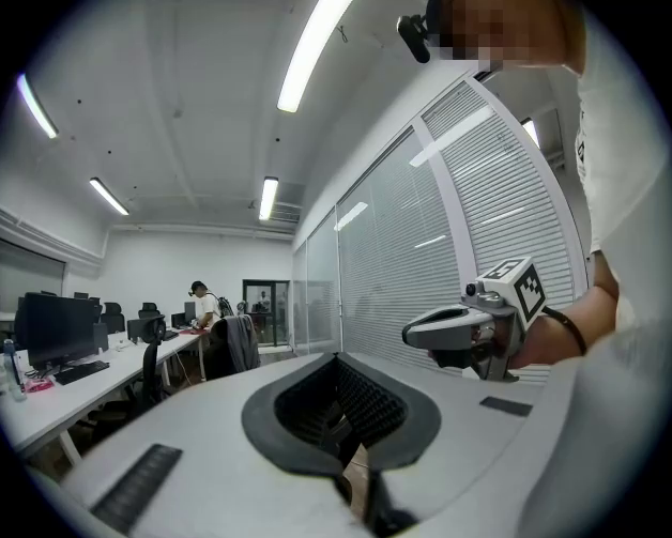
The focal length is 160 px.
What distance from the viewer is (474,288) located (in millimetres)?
181

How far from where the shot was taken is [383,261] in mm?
1270

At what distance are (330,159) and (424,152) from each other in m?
1.844

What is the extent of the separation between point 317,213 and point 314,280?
3.793 ft

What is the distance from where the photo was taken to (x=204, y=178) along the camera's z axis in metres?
2.551

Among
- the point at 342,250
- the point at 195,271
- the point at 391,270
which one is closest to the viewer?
the point at 391,270

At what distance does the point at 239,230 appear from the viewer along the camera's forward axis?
361.1 centimetres

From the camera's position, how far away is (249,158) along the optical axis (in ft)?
8.072

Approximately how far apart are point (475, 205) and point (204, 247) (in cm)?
498.2

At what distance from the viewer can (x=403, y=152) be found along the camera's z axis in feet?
3.393

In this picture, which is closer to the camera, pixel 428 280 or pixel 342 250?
pixel 428 280

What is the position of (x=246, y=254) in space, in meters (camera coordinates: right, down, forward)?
(-2.404, -0.409, 3.999)

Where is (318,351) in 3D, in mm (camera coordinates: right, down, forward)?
(-283, 1327, 2405)

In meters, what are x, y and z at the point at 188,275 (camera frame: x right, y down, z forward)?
(-3.632, 0.148, 3.155)

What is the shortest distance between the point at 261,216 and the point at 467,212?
130.37 inches

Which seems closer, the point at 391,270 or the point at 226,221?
the point at 391,270

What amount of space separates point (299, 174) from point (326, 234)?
6.373ft

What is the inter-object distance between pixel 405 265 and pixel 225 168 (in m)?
3.607

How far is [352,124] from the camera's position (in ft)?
5.542

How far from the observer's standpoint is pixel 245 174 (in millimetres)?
2808

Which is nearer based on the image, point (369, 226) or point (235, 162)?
point (369, 226)

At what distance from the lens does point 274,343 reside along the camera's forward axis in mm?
4181

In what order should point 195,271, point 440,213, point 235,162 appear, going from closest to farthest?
point 440,213, point 235,162, point 195,271
